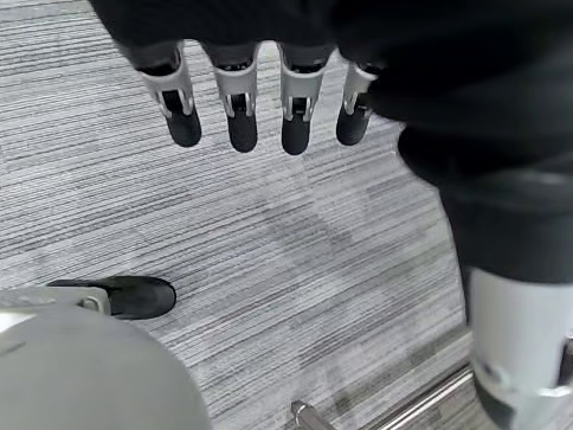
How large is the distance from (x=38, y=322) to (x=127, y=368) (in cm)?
7.0

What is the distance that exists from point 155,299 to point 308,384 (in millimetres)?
326

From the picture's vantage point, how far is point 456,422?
788 millimetres

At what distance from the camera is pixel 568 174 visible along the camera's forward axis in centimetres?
5.8

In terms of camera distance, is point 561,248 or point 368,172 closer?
point 561,248

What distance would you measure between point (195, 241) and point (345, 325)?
33.5cm

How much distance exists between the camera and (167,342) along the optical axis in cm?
60.0

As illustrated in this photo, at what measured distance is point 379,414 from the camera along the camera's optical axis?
0.731 meters

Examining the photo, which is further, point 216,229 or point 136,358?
point 216,229

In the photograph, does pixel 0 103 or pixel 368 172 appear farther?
pixel 368 172

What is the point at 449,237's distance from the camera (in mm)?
841

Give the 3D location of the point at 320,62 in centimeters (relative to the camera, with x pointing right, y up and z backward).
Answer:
(1.2, 5.4, -13.4)

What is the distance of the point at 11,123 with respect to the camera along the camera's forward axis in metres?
0.556

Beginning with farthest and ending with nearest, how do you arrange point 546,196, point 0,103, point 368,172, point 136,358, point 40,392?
1. point 368,172
2. point 0,103
3. point 136,358
4. point 40,392
5. point 546,196

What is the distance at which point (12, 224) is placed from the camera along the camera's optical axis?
544mm

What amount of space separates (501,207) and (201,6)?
0.068m

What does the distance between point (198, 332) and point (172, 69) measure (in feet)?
1.843

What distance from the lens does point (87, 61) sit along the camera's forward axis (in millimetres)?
595

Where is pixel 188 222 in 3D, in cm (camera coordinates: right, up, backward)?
(-16.5, -1.3, -63.1)

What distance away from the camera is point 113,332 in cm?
18.0

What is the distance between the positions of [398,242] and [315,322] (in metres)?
0.253

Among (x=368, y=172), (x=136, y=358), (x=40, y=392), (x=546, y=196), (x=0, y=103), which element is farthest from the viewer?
(x=368, y=172)

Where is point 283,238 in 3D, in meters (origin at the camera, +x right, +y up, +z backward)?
(-0.005, -0.045, -0.691)
